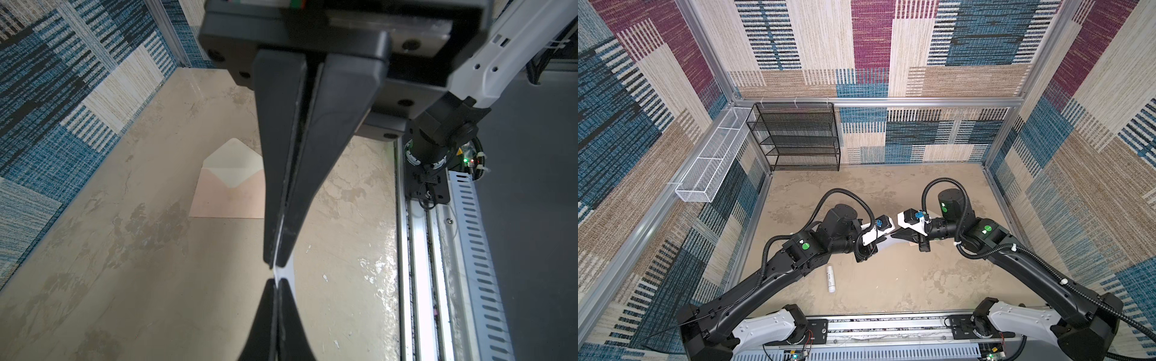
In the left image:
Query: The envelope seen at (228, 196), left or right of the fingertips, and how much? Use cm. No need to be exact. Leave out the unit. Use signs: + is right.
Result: -10
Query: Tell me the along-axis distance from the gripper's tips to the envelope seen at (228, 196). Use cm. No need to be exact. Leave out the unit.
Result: 31
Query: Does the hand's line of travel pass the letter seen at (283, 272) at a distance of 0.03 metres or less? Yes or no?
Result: yes
